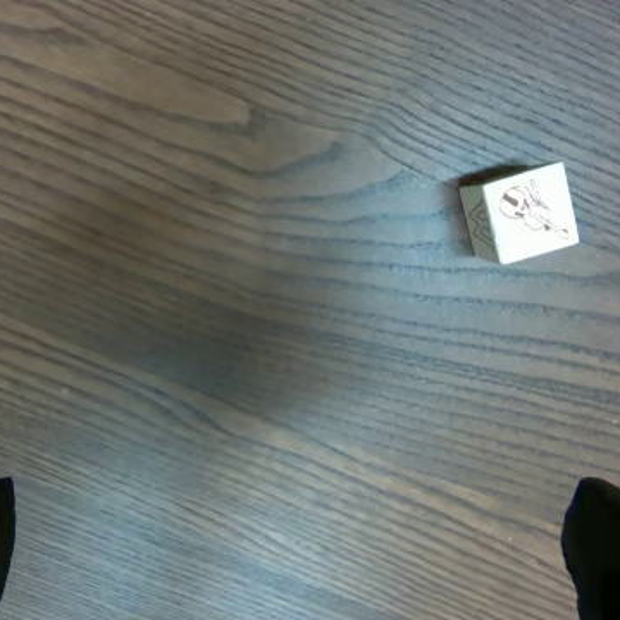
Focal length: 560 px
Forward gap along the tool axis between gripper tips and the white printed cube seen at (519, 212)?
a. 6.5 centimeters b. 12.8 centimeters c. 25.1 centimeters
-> b
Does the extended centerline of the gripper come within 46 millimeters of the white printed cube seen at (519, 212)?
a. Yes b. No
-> b
